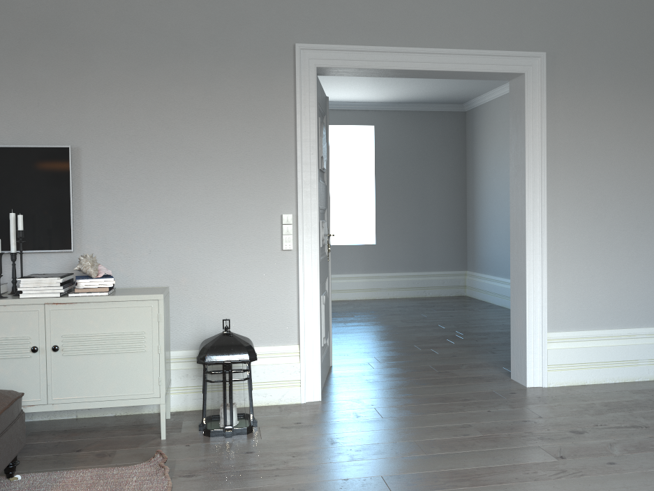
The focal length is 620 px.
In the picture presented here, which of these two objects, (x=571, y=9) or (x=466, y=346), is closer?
(x=571, y=9)

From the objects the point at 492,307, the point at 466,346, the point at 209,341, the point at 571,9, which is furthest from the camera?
the point at 492,307

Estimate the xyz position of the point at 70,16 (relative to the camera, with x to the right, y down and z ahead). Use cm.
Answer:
(-148, -132, 355)

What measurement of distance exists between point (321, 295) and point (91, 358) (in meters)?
1.58

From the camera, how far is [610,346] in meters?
4.18

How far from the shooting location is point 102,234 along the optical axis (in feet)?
11.9

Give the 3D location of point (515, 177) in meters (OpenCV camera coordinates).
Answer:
(1.28, -0.46, 4.20)

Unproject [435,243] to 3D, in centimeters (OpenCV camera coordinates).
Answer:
(156, -3, 888)

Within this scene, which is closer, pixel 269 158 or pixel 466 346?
pixel 269 158

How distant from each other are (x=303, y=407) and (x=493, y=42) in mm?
2607

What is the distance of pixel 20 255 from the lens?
3.24 m

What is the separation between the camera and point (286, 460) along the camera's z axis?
293 cm

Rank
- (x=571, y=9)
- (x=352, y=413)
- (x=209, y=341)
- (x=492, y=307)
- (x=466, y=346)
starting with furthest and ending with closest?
(x=492, y=307)
(x=466, y=346)
(x=571, y=9)
(x=352, y=413)
(x=209, y=341)

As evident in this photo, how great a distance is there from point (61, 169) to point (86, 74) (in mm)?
571

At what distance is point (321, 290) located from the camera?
426 cm

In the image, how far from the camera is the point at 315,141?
3.80m

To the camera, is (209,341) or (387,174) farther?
(387,174)

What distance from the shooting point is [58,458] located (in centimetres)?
299

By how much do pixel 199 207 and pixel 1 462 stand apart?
175 cm

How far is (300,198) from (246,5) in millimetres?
1206

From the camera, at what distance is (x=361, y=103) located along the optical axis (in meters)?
8.55

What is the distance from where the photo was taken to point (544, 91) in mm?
4027

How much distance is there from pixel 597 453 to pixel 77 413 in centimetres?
281
